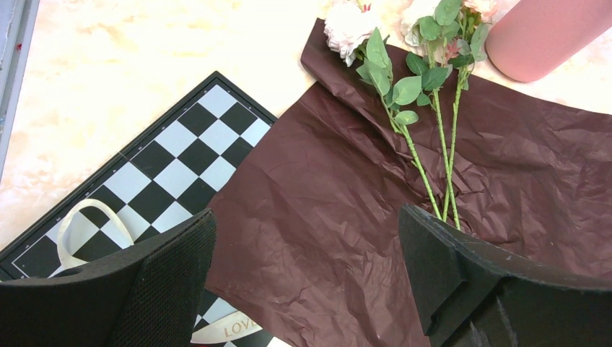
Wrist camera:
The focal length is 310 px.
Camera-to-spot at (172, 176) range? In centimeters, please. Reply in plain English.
It's 36.0 cm away.
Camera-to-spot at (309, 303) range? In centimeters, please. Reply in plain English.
It's 33.4 cm away.
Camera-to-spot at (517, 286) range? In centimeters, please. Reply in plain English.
It's 6.7 cm away.
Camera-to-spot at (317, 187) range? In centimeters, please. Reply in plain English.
It's 38.5 cm away.
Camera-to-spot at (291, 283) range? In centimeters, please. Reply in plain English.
It's 33.8 cm away.
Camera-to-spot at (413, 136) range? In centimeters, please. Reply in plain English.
It's 45.3 cm away.
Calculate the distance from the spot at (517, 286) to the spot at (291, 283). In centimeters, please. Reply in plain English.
The distance is about 29.4 cm.
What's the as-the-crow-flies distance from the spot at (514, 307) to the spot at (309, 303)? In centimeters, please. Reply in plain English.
They're about 29.2 cm apart.
